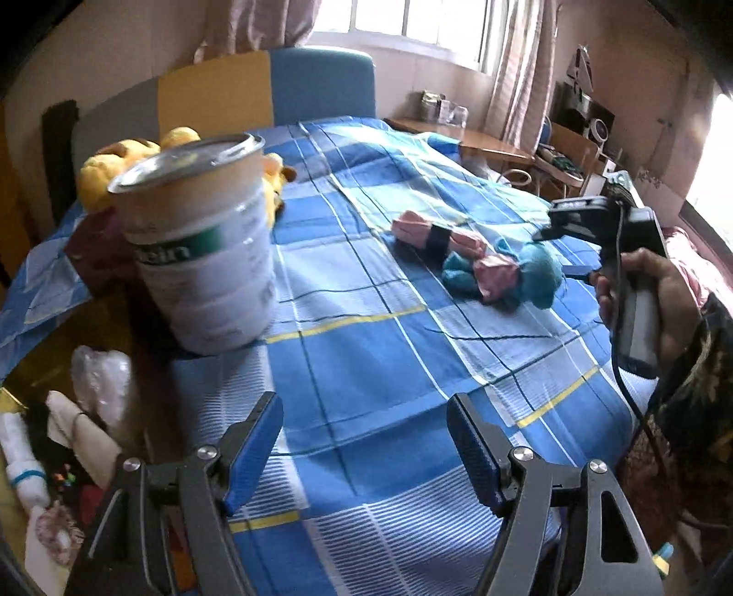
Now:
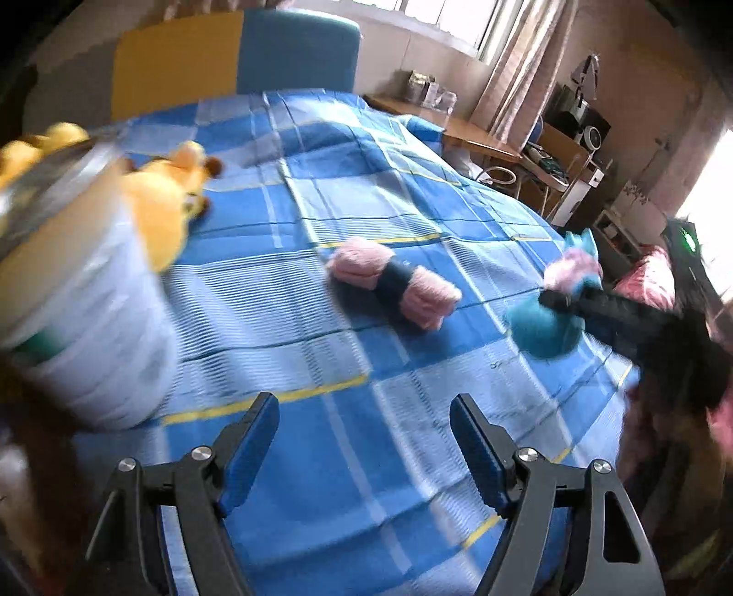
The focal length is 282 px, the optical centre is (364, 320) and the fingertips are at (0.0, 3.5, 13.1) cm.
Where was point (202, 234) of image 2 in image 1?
[283, 225]
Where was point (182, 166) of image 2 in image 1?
[268, 171]
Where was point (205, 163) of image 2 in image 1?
[283, 171]
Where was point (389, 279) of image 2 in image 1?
[435, 237]
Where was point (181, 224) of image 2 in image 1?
[273, 211]
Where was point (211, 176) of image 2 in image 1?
[287, 182]
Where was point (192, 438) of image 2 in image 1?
[293, 352]
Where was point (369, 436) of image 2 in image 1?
[431, 345]
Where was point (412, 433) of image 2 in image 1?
[463, 343]
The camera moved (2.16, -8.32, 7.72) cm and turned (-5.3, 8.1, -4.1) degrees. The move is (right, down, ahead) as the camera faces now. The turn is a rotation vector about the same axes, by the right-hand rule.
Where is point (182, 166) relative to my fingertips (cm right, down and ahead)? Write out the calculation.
In image 1: (268, 171)
Lens distortion: too large to triangulate
Estimated depth ≈ 19.3 cm
Right of the camera ≈ -17.0 cm
Down from the camera ≈ -14.4 cm
From the fingertips = (right, down, depth) - fingertips = (-17.0, -14.4, 19.3) - (0.0, 3.5, 13.1) = (-17.0, -17.9, 6.2) cm
Would the fingertips close on that exact spot? no
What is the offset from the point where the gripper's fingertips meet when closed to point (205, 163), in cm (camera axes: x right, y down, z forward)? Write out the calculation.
In image 1: (283, 171)
Lens distortion: too large to triangulate
Estimated depth ≈ 21.9 cm
Right of the camera ≈ -16.0 cm
Down from the camera ≈ -15.9 cm
From the fingertips = (right, down, depth) - fingertips = (-16.0, -15.9, 21.9) - (0.0, 3.5, 13.1) = (-16.0, -19.4, 8.8) cm
Would the fingertips close on that exact spot? no
